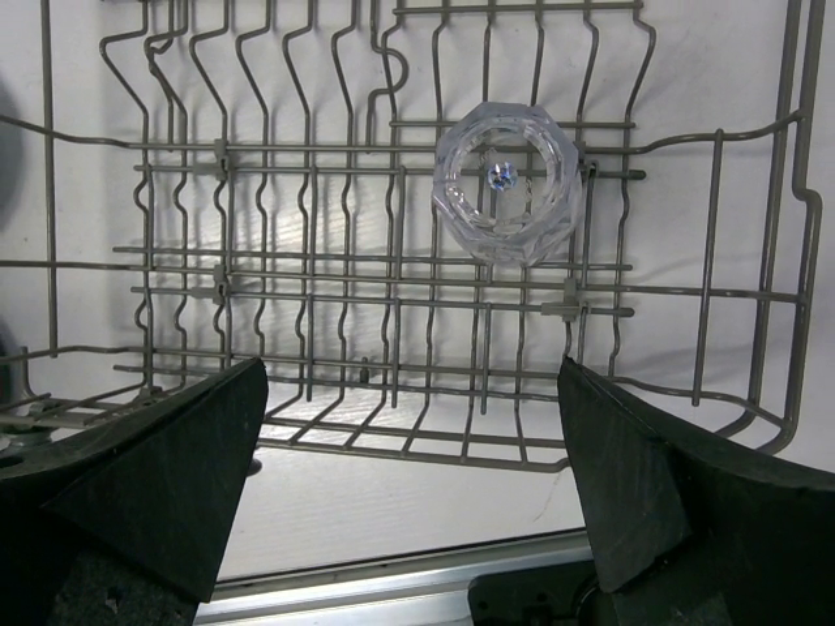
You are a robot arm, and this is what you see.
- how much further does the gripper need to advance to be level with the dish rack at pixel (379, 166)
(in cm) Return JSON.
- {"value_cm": 20}
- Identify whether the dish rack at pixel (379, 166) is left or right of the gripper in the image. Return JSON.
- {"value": "left"}
